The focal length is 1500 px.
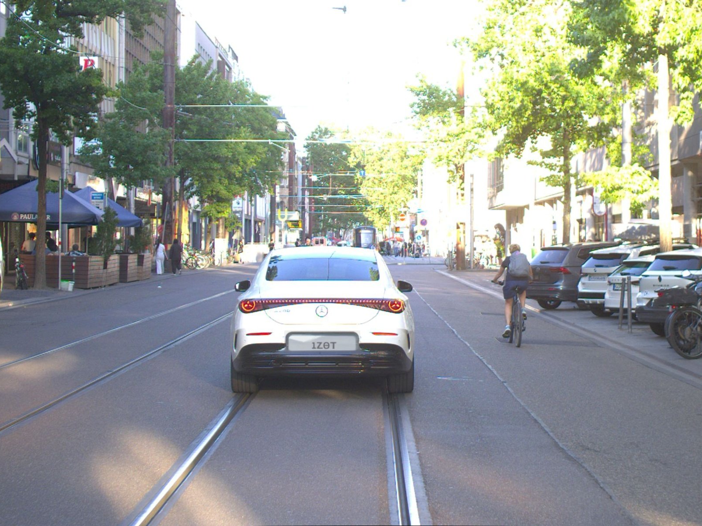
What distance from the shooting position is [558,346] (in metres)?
23.2

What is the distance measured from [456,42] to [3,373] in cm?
2950

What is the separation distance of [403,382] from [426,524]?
6.38 meters

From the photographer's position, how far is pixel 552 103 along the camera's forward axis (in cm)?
4250

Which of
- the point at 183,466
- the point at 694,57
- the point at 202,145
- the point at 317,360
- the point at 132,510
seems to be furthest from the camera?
the point at 202,145

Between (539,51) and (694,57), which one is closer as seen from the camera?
(694,57)

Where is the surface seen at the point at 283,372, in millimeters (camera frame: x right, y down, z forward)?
(-620, 1004, 13840)

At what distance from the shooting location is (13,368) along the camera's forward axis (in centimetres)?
1777

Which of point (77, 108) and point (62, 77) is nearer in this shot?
point (62, 77)

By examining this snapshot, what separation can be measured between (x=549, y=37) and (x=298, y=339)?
30114mm

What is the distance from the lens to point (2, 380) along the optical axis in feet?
53.3

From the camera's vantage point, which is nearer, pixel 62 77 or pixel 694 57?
pixel 694 57

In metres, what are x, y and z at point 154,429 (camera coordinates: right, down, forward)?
(-1.59, 1.34, 12.17)

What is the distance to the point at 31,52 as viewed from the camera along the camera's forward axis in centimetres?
4141

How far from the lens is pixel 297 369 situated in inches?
547

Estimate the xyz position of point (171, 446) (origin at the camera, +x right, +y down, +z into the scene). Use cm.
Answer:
(-133, 135, 1120)

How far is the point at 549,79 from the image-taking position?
40774 millimetres

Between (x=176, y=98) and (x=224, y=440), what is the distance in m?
49.3

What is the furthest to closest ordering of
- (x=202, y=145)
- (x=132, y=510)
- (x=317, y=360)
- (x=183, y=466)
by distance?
(x=202, y=145) → (x=317, y=360) → (x=183, y=466) → (x=132, y=510)

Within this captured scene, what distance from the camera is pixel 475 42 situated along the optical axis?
1763 inches

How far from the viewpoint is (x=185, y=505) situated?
867cm

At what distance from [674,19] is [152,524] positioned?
22032 mm

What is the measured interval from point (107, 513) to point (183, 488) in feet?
3.14
